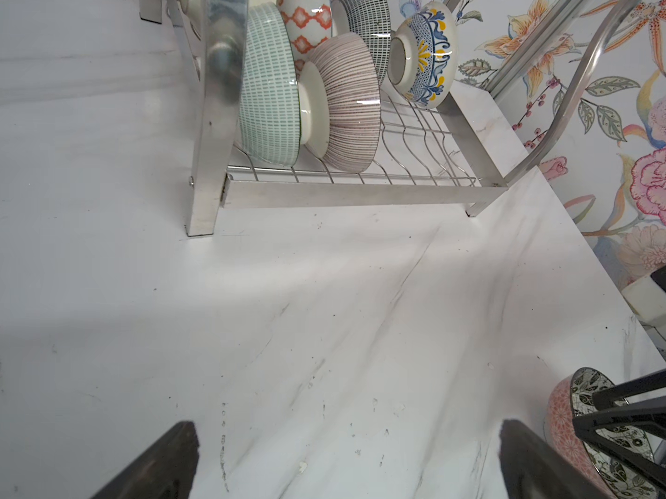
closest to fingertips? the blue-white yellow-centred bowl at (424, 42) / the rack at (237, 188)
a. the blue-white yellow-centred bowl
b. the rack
b
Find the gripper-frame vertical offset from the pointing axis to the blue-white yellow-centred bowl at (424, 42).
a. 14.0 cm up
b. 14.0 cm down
a
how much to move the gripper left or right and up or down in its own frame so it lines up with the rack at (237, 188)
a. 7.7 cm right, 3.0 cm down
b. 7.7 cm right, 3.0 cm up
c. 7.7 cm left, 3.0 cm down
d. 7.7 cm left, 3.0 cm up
d
